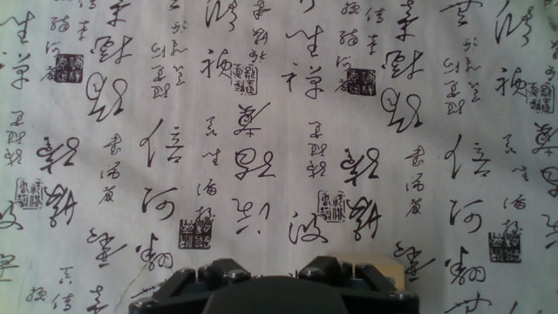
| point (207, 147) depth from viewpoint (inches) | 16.0 |
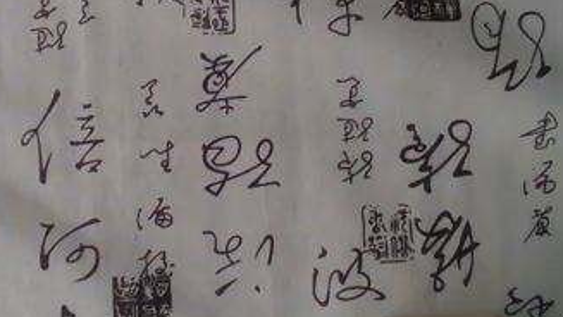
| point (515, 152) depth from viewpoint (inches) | 17.2 |
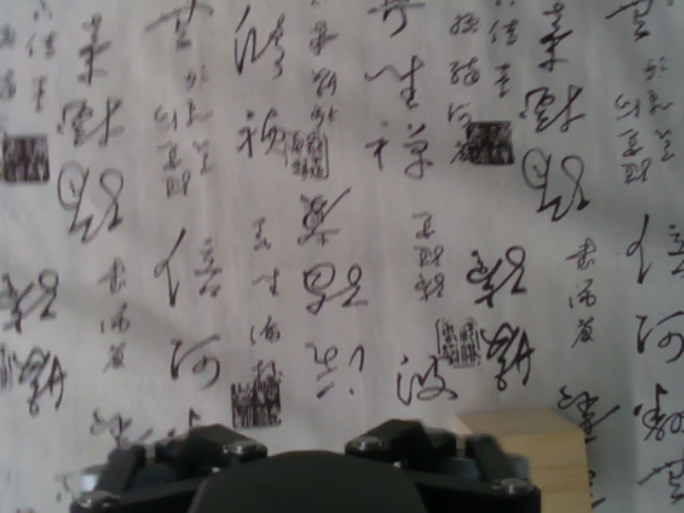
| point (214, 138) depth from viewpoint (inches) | 16.5 |
